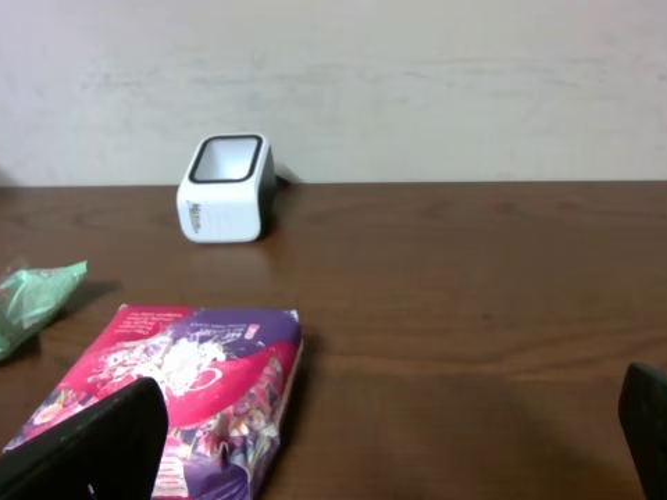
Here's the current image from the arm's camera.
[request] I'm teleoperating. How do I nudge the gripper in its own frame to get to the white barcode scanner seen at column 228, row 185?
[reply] 165 millimetres left, 64 millimetres down, 382 millimetres forward
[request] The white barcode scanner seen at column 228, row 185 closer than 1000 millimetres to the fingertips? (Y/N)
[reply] Y
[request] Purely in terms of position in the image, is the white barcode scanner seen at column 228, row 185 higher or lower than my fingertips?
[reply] higher
